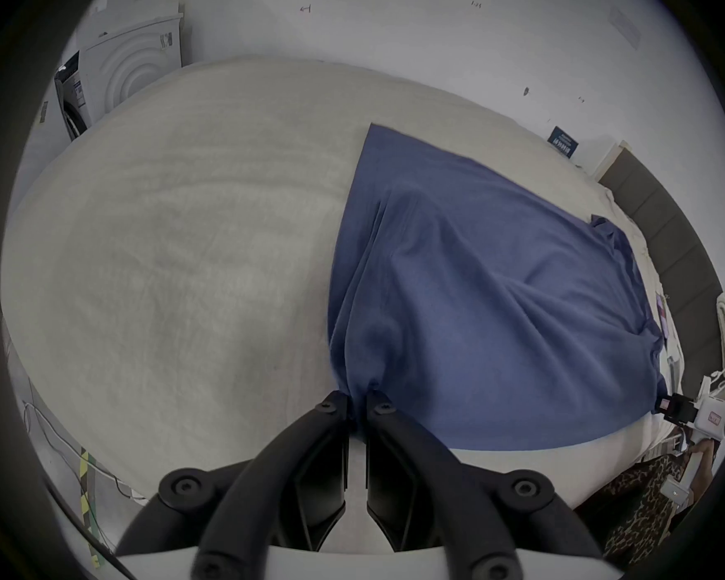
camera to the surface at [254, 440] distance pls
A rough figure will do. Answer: Around 9 centimetres.
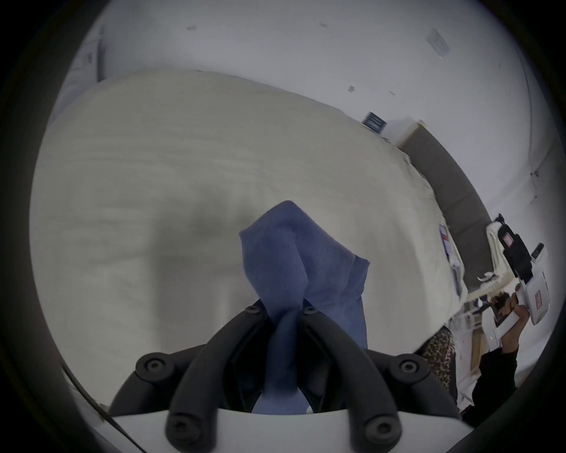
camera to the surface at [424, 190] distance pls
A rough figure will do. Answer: Around 74 centimetres.
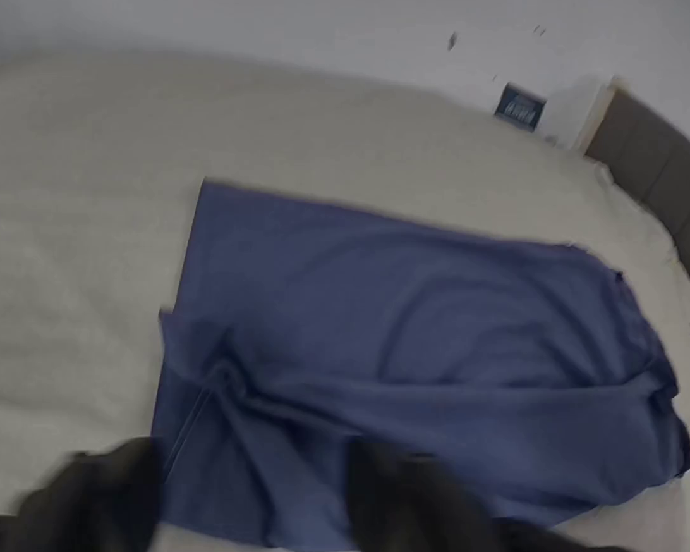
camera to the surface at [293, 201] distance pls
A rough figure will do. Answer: Around 37 centimetres.
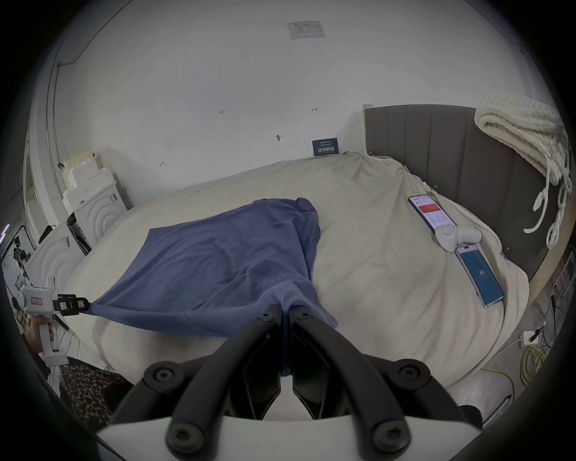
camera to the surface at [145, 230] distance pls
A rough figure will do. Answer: Around 63 centimetres.
